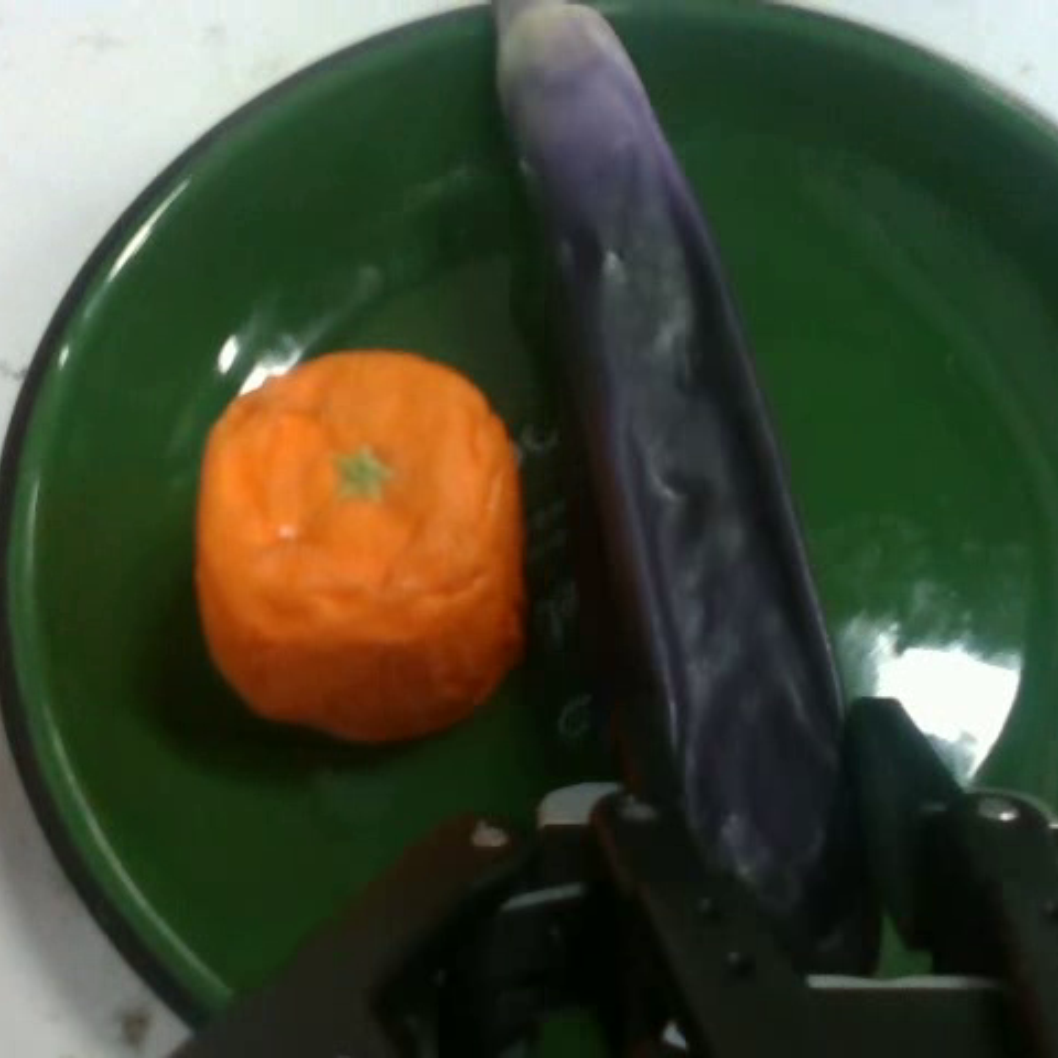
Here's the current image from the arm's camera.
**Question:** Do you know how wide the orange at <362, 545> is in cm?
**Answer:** About 5.1 centimeters across.

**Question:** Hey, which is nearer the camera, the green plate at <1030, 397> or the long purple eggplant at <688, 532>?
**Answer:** The long purple eggplant sits closer.

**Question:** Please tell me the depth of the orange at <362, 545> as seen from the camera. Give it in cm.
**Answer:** It's 19.8 centimeters away.

